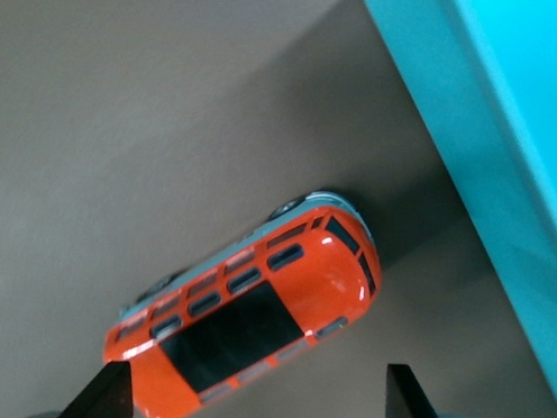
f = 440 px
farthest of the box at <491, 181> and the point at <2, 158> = the point at <2, 158>
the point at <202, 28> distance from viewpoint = 0.198 meters
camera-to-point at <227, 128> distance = 0.206 meters
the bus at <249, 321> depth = 0.166 meters
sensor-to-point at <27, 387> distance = 0.231 meters
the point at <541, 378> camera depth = 0.229 meters
